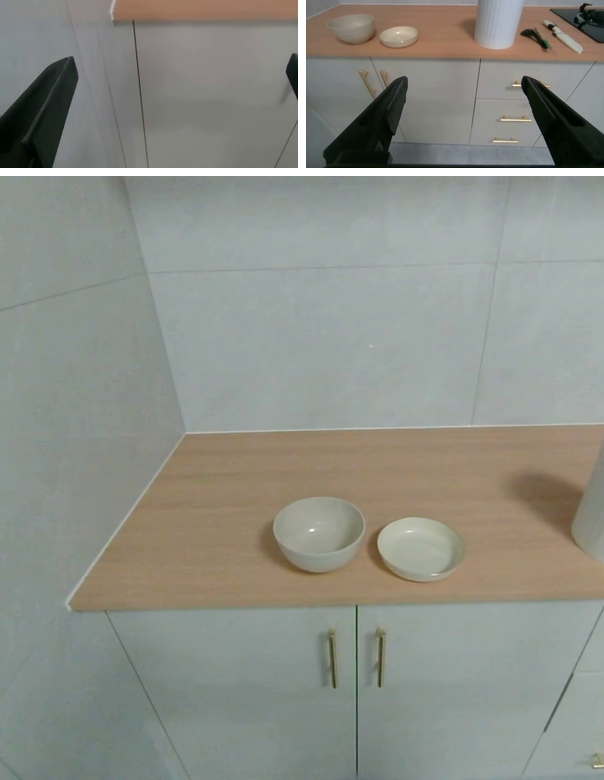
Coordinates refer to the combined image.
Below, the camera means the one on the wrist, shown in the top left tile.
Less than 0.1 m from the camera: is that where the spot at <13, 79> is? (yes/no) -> No
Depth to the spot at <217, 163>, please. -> Approximately 0.877 m
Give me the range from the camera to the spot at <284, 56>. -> Approximately 0.549 m
